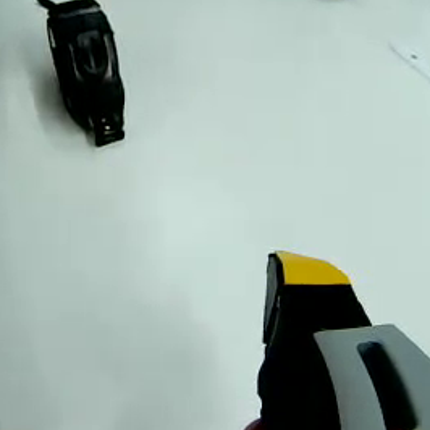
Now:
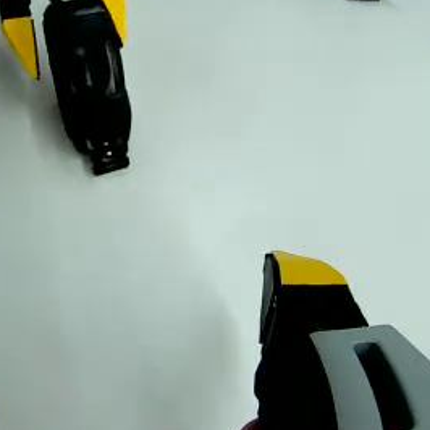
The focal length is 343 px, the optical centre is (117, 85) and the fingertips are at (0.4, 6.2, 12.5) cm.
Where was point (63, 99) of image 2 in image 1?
[65, 85]
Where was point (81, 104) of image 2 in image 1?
[82, 88]
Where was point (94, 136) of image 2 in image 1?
[98, 114]
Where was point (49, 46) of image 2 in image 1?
[51, 40]
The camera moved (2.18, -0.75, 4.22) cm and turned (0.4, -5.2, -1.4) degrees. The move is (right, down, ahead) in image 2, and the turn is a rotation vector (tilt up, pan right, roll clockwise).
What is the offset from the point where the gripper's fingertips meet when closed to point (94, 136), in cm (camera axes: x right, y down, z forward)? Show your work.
Match in image 1: (98, 114)
Lens distortion: small
With the camera's turn undone = (98, 114) rotated by (-0.4, 5.2, 1.4) degrees = (128, 116)
Parallax in x = 128 − 94 = 34 px
Pixels from centre = 128 − 117 = 11 px
Depth = (focal length × move right − pixels from centre × move ahead) / parallax = (343 × 2.18 − 11 × 4.22) / 34 = (747.74 − 46.42) / 34 = 701.32 / 34 = 20.6 cm
Right of the camera = (x − centre x) × depth / focal length = (94 − 117) × 20.6 / 343 = -1.4 cm
Down from the camera = (y − centre y) × depth / focal length = (136 − 85) × 20.6 / 343 = 3.1 cm
From the fingertips = (right, down, depth) − fingertips = (-1.4, 3.1, 20.6) − (0.4, 6.2, 12.5) = (-1.8, -3.1, 8.1) cm
Between the fingers? no
